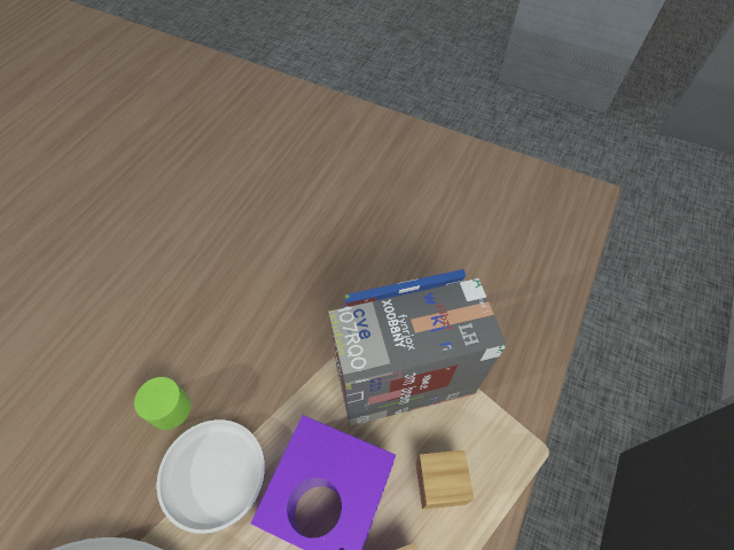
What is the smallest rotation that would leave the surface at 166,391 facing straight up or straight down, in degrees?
Roughly 0 deg
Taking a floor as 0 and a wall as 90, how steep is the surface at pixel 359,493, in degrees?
Roughly 0 deg
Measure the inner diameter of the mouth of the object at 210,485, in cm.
Roughly 8.3 centimetres
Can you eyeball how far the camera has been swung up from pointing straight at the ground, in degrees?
Roughly 31 deg
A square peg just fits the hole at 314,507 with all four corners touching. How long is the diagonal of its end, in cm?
Roughly 4.0 centimetres
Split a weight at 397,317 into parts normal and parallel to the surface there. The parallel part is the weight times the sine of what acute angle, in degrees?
Roughly 0 deg
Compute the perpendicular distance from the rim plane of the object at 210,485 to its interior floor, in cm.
Roughly 1.1 centimetres
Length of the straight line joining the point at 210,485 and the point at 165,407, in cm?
Roughly 7.5 centimetres
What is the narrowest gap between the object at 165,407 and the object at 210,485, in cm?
Roughly 1.5 centimetres
